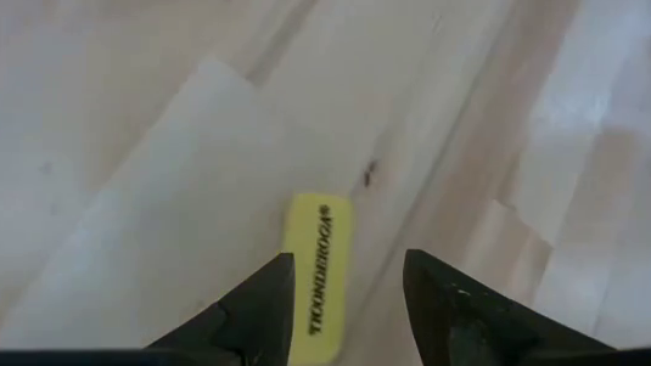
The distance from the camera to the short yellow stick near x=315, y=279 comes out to 13.5 cm.
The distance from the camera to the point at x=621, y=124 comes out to 22.1 cm.
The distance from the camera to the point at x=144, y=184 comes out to 12.0 cm.
